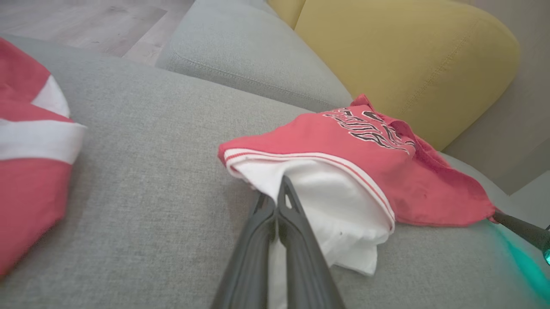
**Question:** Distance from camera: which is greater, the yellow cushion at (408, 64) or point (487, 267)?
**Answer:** The yellow cushion at (408, 64)

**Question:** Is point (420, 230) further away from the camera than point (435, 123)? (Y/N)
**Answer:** N

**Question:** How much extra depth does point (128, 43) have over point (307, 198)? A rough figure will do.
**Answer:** About 958 mm

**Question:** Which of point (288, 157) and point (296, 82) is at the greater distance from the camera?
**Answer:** Point (296, 82)

